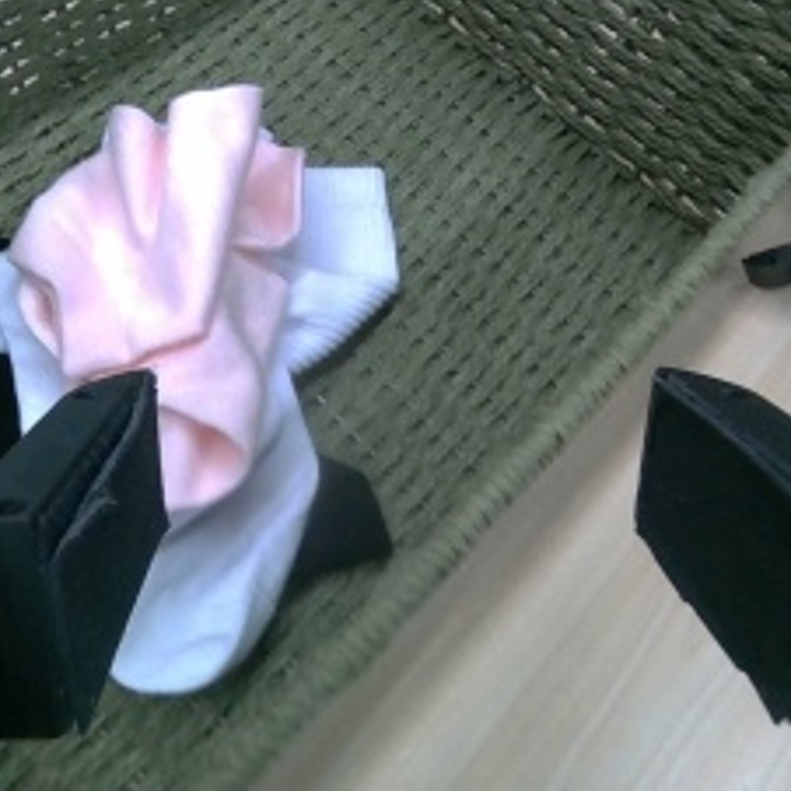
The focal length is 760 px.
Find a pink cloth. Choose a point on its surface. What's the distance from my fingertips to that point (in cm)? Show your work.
Where the fingertips would meet: at (394, 421), depth ≈ 11.4 cm
Pink cloth: at (152, 236), depth ≈ 23.6 cm
Forward = object depth − fingertip depth = 23.6 − 11.4 = 12.2 cm
Right of the fingertips ≈ -6.5 cm
Down from the fingertips ≈ -5.0 cm
Distance = √(forward² + right² + down²) = √(12.2² + (-6.5)² + (-5.0)²) = 14.7 cm
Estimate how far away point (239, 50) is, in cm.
35.0
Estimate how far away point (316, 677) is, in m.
0.138
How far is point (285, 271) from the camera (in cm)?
27.4
